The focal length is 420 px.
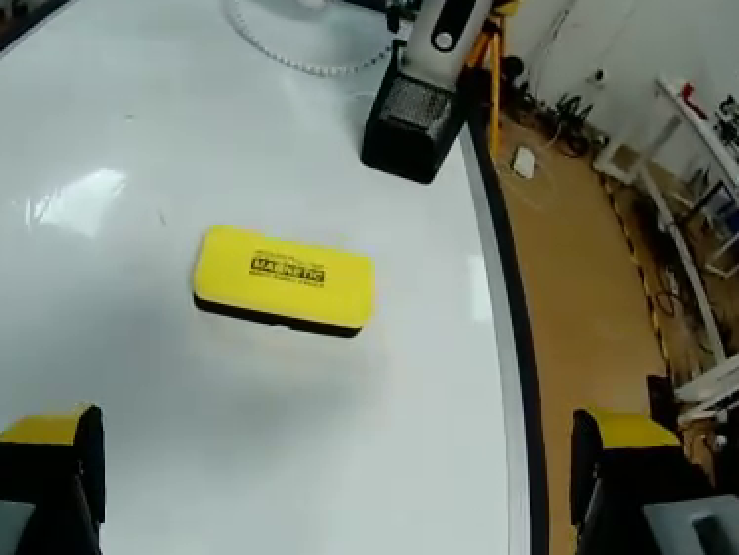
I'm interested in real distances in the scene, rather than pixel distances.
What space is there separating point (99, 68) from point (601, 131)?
3163 mm

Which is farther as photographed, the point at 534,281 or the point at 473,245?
the point at 534,281

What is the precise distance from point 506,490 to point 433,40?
320mm

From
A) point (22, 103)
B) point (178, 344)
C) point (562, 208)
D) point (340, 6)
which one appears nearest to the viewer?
point (178, 344)

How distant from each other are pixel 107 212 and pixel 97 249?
34mm

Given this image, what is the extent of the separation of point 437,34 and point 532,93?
2621 mm

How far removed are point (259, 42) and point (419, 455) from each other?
1.554ft

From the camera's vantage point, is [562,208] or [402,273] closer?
[402,273]

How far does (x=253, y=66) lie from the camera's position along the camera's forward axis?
407mm

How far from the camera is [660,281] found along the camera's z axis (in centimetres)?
187.6

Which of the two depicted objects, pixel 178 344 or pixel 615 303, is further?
pixel 615 303

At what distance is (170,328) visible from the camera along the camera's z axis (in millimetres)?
230

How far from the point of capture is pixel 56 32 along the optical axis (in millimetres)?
343

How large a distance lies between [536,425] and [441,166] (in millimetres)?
259

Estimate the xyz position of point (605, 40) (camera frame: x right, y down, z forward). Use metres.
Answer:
(1.576, -1.470, 2.060)

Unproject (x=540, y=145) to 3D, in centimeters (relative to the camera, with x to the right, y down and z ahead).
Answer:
(99.8, -73.6, 217.3)

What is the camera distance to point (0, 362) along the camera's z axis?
173 mm

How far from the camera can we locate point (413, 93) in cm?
31.2

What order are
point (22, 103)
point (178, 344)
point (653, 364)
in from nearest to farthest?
point (178, 344)
point (22, 103)
point (653, 364)

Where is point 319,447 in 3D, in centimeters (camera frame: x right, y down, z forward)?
(-2.7, 9.7, 22.3)

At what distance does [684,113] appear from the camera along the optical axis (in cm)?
156.5

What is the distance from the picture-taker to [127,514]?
0.540ft

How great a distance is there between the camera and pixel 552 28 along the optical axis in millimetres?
2046
